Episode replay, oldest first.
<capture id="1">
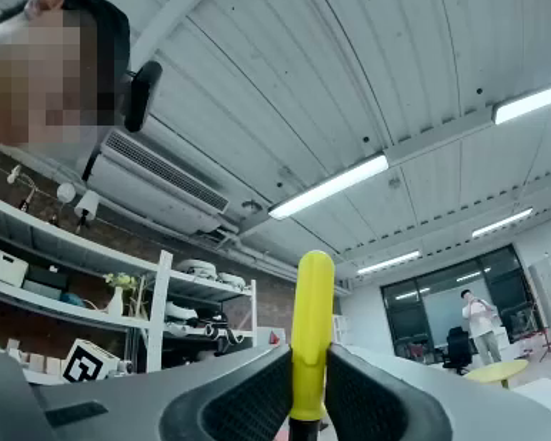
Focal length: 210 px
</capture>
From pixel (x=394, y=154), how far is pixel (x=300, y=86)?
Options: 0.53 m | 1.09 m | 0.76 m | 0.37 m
1.09 m
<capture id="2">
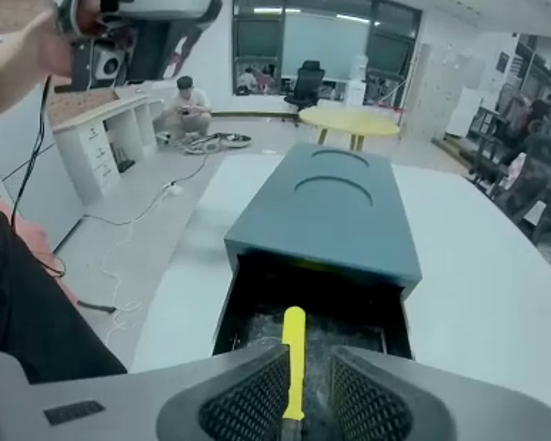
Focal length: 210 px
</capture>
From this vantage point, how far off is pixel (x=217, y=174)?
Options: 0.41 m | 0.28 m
0.41 m
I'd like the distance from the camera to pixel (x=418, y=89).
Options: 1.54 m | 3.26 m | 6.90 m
3.26 m
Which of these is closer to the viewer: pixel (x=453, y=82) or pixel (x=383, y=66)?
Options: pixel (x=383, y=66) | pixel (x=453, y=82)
pixel (x=453, y=82)
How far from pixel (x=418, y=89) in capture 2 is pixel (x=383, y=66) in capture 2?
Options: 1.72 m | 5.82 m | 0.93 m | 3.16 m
0.93 m
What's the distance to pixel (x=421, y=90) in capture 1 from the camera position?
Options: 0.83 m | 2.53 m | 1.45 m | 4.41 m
1.45 m
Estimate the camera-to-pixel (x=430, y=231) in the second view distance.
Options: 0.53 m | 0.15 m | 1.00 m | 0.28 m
0.28 m
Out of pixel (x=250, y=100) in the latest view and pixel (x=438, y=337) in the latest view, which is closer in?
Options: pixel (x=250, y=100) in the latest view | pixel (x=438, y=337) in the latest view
pixel (x=438, y=337) in the latest view
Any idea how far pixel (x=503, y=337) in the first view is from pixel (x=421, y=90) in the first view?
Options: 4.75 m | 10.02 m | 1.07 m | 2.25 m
4.75 m
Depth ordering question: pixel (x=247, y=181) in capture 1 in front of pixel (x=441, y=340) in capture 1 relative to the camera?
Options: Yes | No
Yes
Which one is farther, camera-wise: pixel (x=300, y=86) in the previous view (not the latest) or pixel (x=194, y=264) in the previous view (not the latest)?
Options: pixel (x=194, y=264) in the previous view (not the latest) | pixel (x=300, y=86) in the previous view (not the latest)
pixel (x=194, y=264) in the previous view (not the latest)
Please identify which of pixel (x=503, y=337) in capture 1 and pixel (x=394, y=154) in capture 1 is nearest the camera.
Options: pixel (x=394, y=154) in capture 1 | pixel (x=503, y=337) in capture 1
pixel (x=394, y=154) in capture 1
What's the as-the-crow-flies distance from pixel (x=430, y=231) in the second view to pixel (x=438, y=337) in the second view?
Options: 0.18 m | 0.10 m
0.18 m
